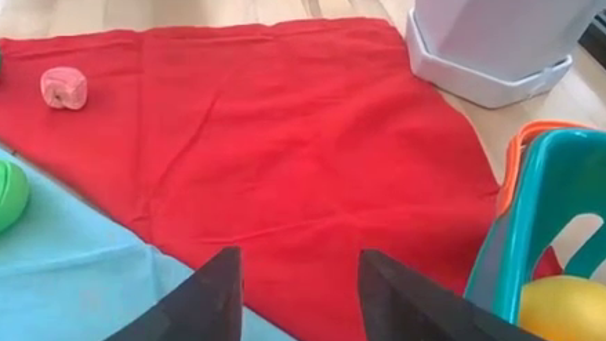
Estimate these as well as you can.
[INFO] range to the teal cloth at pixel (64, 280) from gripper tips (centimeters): 18
